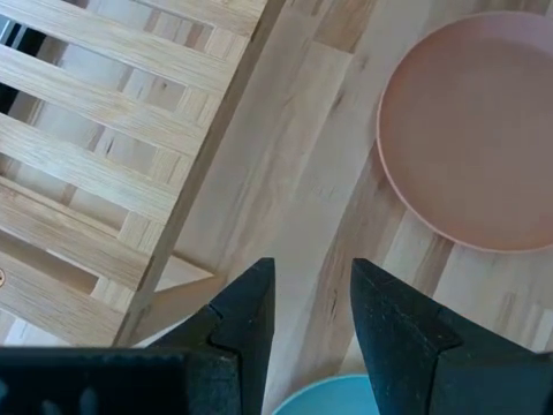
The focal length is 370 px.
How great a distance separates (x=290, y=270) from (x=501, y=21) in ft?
0.86

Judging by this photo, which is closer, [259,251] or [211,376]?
[211,376]

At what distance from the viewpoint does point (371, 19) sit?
12.61 inches

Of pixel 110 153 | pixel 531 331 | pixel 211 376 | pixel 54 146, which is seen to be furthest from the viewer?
pixel 110 153

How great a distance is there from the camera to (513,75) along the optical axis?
0.30m

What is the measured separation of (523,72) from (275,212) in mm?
234

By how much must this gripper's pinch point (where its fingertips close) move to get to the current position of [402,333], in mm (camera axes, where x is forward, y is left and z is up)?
(-38, -12, -4)

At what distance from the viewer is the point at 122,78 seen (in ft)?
1.11

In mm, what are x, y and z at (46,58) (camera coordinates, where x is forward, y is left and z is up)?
(350, 214, 139)

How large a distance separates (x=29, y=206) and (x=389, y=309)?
0.473 ft

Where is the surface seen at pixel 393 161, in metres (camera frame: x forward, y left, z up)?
(0.298, -0.094, 0.037)

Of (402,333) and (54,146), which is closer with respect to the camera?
(402,333)

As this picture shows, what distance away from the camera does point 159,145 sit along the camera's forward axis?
14.7 cm

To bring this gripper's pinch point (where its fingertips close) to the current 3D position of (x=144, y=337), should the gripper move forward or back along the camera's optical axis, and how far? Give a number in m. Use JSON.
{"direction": "forward", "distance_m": 0.059}

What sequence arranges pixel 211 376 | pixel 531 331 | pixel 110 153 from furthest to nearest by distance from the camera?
1. pixel 110 153
2. pixel 531 331
3. pixel 211 376

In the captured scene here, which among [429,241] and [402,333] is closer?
[402,333]

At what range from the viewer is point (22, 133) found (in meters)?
0.15

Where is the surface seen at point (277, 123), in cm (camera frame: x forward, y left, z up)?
(31.9, -0.1, 7.1)

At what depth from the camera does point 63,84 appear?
0.15 metres

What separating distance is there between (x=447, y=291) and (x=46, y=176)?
0.35 metres

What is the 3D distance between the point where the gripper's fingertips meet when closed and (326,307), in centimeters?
19.8

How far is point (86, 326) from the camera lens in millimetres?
142

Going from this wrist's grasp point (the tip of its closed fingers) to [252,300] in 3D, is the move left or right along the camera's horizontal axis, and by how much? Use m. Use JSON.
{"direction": "left", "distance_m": 0.017}

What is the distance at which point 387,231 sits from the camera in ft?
0.98

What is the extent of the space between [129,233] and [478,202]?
10.34 inches

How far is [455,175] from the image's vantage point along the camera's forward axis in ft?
0.97

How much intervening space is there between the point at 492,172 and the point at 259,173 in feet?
0.62
